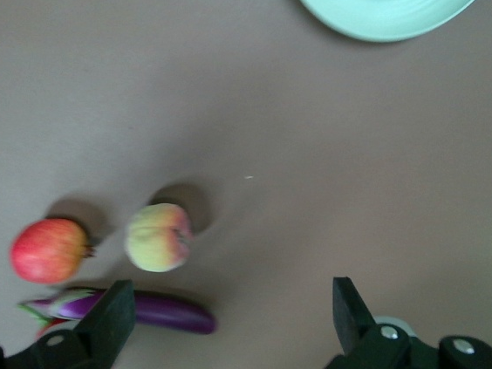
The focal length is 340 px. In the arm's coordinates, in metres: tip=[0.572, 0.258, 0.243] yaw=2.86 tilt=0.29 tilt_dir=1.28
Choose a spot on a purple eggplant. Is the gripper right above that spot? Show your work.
Purple eggplant: at (160, 310)
Going straight down, the gripper lands at: (244, 129)
Gap right in the picture ≈ -0.122 m
Gap up in the picture ≈ -0.252 m
Picture right, in the arm's axes = (cos(yaw), sin(yaw)) = (cos(2.86), sin(2.86)) = (-0.961, 0.278)
Picture up, in the arm's axes = (-sin(yaw), cos(yaw)) = (-0.278, -0.961)
Move = gap right × picture right + gap up × picture up = -0.122 × (-0.961, 0.278) + (-0.252) × (-0.278, -0.961) = (0.187, 0.208) m
New position = tip + move = (0.572, 0.258) + (0.187, 0.208) = (0.759, 0.466) m
Distance to move = √(0.187² + 0.208²) = 0.280 m
Lined up (within 0.02 m)? 0.280 ≥ 0.02, so no
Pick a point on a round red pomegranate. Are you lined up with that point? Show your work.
Round red pomegranate: at (49, 250)
Going straight down, the gripper lands at: (244, 129)
Gap right in the picture ≈ -0.217 m
Gap up in the picture ≈ -0.116 m
Picture right, in the arm's axes = (cos(yaw), sin(yaw)) = (cos(2.86), sin(2.86)) = (-0.961, 0.278)
Picture up, in the arm's axes = (-sin(yaw), cos(yaw)) = (-0.278, -0.961)
Move = gap right × picture right + gap up × picture up = -0.217 × (-0.961, 0.278) + (-0.116) × (-0.278, -0.961) = (0.241, 0.051) m
New position = tip + move = (0.572, 0.258) + (0.241, 0.051) = (0.813, 0.309) m
Distance to move = √(0.241² + 0.051²) = 0.246 m
Lined up (within 0.02 m)? 0.246 ≥ 0.02, so no
